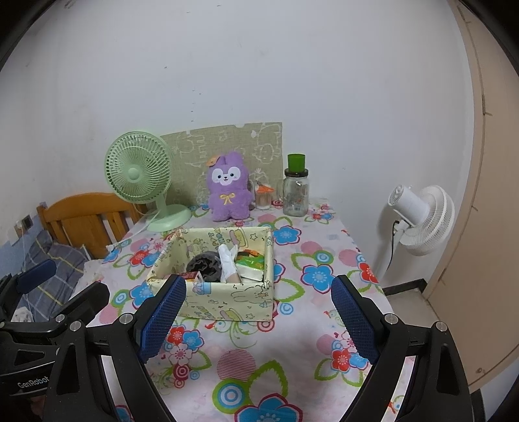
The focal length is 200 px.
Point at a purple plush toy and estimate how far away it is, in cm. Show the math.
Location: (229, 198)
Opposite edges: (208, 187), (247, 184)
Size in the image = √((247 − 208)² + (187 − 184)²) = 39 px
Physical size ≈ 12.5 cm
Depth = focal length × physical size ÷ size in the image = 200 × 12.5 ÷ 39 = 64.1 cm
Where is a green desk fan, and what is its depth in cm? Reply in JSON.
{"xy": [138, 160], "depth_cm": 43.8}
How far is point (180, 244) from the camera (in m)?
0.390
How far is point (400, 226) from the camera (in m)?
0.610
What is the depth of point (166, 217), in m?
0.627
